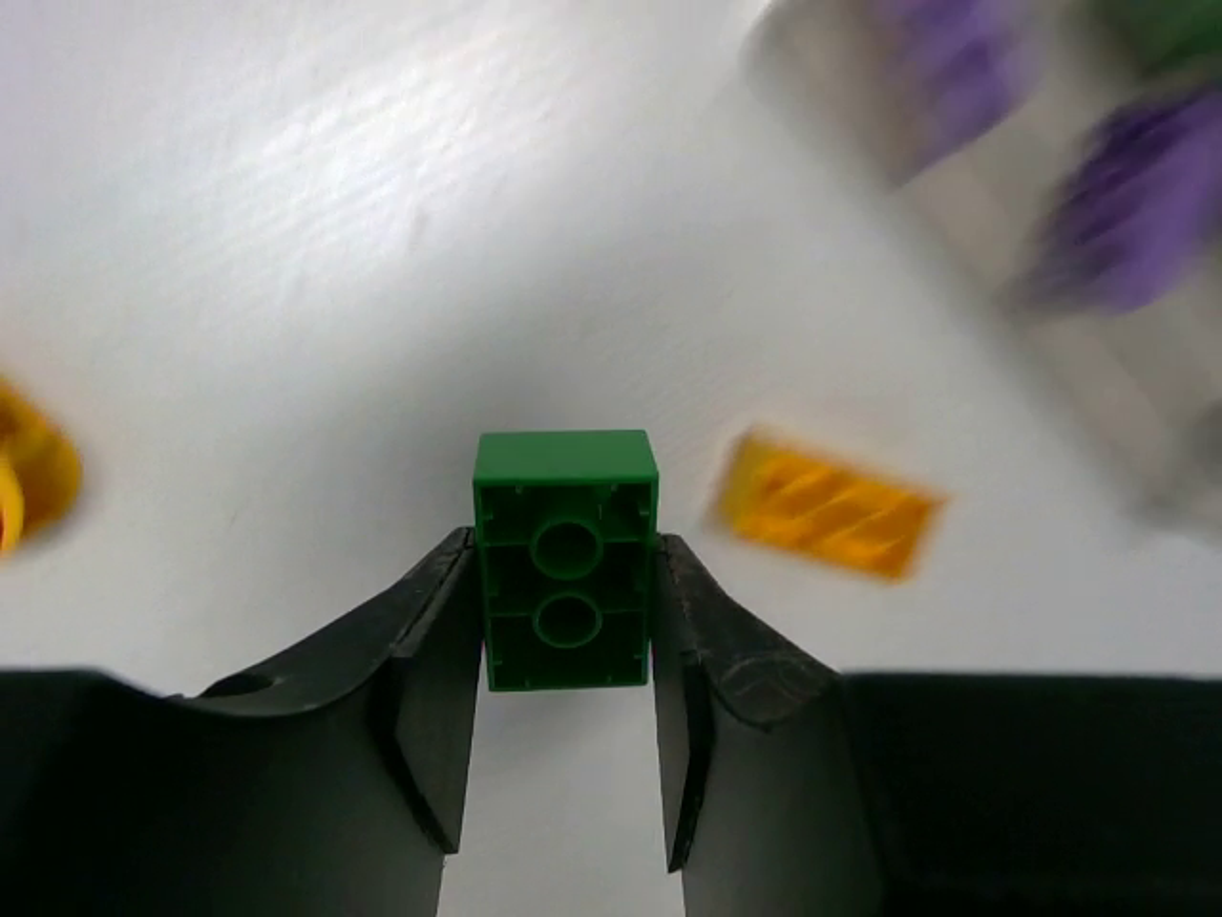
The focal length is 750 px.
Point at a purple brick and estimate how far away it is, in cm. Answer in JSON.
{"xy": [1138, 209], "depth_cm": 20.5}
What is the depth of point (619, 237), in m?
0.205
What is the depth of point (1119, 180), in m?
0.214
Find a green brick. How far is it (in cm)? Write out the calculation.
Position in the image: (566, 501)
Endpoints: (564, 431), (570, 687)
Size in the image = √((570 - 564)² + (687 - 431)²) = 256 px
Real size ≈ 5.0 cm
Distance = focal length · real size / size in the image = 750 · 5.0 / 256 = 14.6 cm
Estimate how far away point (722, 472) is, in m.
0.231
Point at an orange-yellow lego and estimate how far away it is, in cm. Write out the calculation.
Position in the image: (791, 497)
Endpoints: (726, 478), (922, 542)
Size in the image = √((922 - 726)² + (542 - 478)²) = 206 px
Real size ≈ 6.3 cm
Distance = focal length · real size / size in the image = 750 · 6.3 / 206 = 22.9 cm
